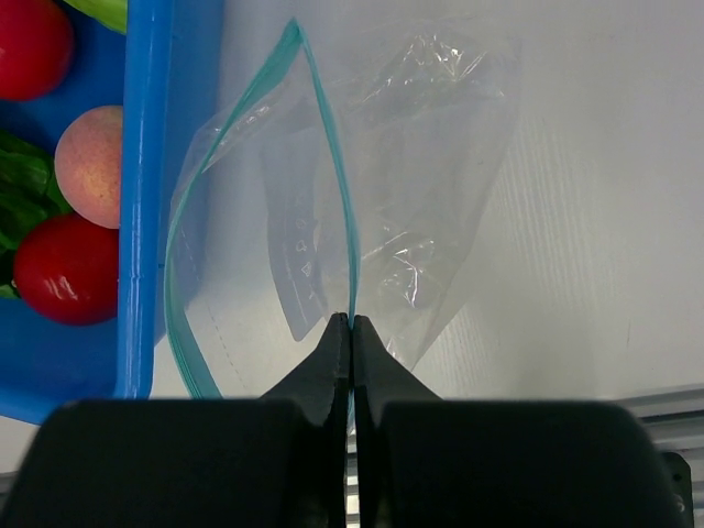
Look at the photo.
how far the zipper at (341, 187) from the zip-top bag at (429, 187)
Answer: Around 0.062 m.
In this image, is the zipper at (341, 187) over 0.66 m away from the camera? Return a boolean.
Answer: False
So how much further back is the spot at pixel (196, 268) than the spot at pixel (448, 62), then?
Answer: Around 0.058 m.
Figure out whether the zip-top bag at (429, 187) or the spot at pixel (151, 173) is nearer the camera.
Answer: The spot at pixel (151, 173).
